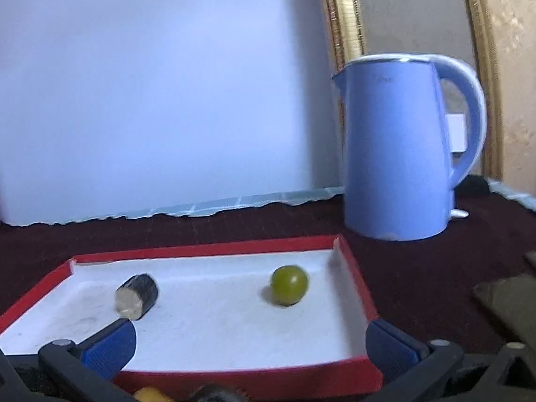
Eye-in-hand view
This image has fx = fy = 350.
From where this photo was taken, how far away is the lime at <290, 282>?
0.293 m

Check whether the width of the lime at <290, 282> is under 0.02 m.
no

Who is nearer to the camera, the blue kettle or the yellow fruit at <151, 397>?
the yellow fruit

